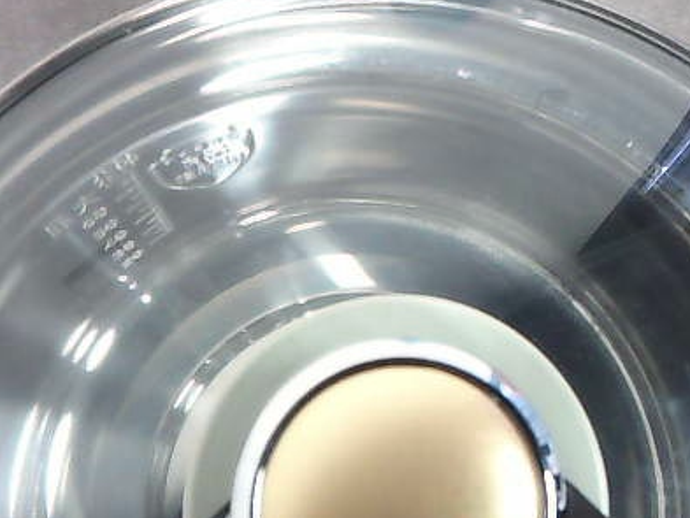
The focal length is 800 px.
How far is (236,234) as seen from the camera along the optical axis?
209 mm

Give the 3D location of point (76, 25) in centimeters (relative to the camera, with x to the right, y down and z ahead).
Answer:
(-11.1, -9.6, 35.3)

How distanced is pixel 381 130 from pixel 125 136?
5.9cm

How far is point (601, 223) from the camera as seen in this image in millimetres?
200

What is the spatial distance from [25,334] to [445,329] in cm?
10.4

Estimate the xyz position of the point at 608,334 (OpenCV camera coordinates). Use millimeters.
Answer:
(68, 19, 202)

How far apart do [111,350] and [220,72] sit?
0.244 ft

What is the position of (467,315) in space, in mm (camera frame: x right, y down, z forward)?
(23, 11, 148)

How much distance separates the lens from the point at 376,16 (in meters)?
0.190

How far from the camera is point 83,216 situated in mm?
191

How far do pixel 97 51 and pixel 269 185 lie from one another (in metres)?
0.048

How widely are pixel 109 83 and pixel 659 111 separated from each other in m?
0.125

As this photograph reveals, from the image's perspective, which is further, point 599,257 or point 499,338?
point 599,257

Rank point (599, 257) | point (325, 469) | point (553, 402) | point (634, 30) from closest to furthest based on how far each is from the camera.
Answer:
point (325, 469)
point (553, 402)
point (634, 30)
point (599, 257)

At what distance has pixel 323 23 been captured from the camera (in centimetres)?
19.0

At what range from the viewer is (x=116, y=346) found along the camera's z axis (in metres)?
0.207

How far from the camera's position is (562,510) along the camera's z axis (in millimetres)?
108

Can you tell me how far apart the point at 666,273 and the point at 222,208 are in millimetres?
112

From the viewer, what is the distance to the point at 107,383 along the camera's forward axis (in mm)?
208

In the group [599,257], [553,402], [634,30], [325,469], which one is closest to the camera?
[325,469]

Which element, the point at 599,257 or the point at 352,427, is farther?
the point at 599,257

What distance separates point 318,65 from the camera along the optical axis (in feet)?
0.631

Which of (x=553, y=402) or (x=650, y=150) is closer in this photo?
(x=553, y=402)
